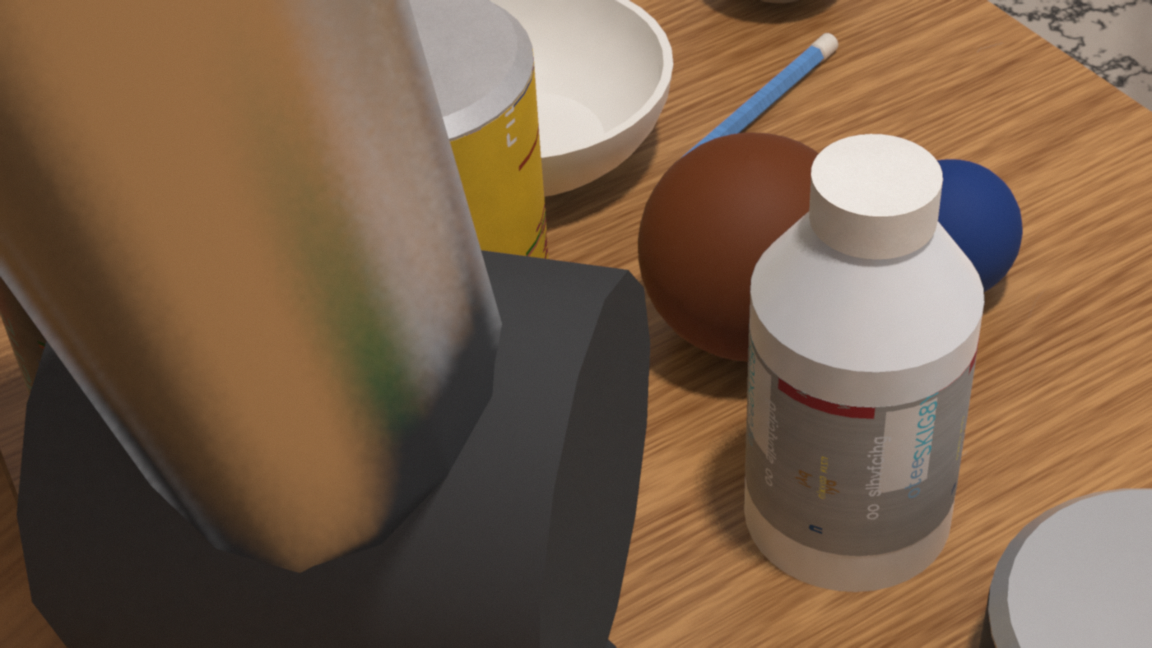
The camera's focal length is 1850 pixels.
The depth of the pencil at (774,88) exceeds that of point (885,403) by 200 millimetres.
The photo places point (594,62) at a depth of 643 millimetres.
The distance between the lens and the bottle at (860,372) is 432 millimetres.
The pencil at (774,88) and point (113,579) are 374 millimetres apart.
